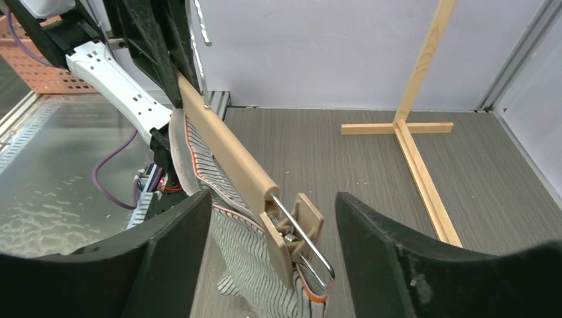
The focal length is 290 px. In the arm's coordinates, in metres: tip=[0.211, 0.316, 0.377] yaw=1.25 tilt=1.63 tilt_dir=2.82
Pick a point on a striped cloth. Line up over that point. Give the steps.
Striped cloth: pixel (201, 170)
Spot straight below the gripper: (271, 197)
Offset right in the image ~ -0.056 m
Offset up in the image ~ 0.064 m
Image right, in the arm's axes = (cos(yaw), sin(yaw)) = (cos(1.25), sin(1.25)) = (0.315, 0.949)
Image up, in the arm's axes = (-sin(yaw), cos(yaw)) = (-0.949, 0.315)
Move = offset right * image right + offset up * image up = -0.056 * (0.315, 0.949) + 0.064 * (-0.949, 0.315) = (-0.078, -0.033) m
New position = tip + move = (0.211, 0.316) + (-0.078, -0.033) = (0.133, 0.283) m
Distance to move = sqrt((-0.078)**2 + (-0.033)**2) = 0.085 m
Lined up before the move (within 0.02 m)? 0.085 >= 0.02, so no
